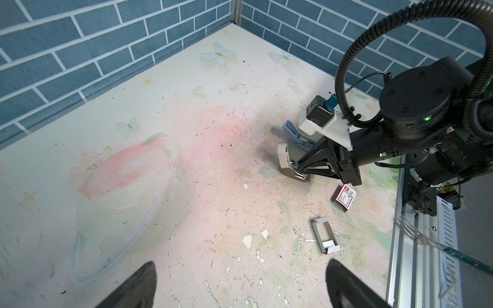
the staples at (x=328, y=243) distance (gripper tips): 29.5 centimeters
approach-axis distance from the gripper tips to the white tray at (x=115, y=221): 16.4 centimeters
the white tray at (x=115, y=221) left or right of hand: left
